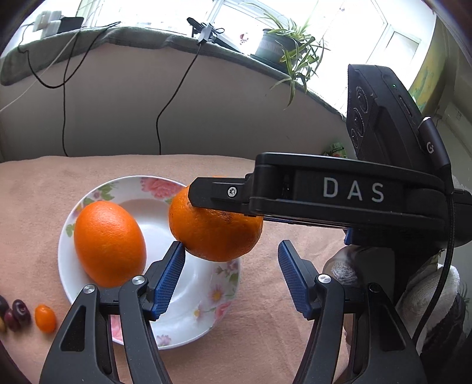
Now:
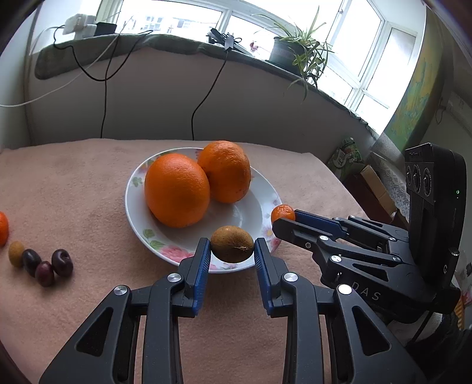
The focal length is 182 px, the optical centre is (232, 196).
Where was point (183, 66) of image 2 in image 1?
[147, 64]
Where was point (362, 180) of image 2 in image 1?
hidden
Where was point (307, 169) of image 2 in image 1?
hidden
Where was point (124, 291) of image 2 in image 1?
on the gripper
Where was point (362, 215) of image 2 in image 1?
[344, 242]
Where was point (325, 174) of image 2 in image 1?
hidden
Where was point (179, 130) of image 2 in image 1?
[144, 136]
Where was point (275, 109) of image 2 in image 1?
[256, 111]
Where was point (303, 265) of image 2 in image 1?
[260, 323]
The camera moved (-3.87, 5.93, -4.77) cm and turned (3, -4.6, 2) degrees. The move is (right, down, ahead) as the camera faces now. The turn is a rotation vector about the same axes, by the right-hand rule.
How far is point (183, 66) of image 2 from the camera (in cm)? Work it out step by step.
Same point in image 1: (147, 64)
Lens distortion: too large to triangulate
Estimated depth ≈ 32.2 cm
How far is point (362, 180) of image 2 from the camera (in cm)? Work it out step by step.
Same point in image 1: hidden, so can't triangulate
Estimated depth ≈ 68.4 cm
